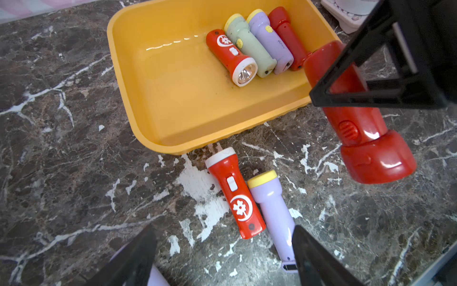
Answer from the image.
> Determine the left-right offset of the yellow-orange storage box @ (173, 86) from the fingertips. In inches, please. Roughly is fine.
It's 4 in left.
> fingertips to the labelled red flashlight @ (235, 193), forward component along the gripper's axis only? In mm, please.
About 103 mm.
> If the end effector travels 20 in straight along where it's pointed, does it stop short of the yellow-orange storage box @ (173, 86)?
No.
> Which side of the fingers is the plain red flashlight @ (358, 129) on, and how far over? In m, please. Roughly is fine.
0.11 m right or so.
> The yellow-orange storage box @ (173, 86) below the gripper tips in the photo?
No.
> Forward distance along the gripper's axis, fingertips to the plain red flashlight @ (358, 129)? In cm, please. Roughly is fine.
It's 6 cm.
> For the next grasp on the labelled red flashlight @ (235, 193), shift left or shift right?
Right for the labelled red flashlight @ (235, 193).
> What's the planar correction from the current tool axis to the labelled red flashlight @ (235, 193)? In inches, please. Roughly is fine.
It's 1 in right and 3 in down.
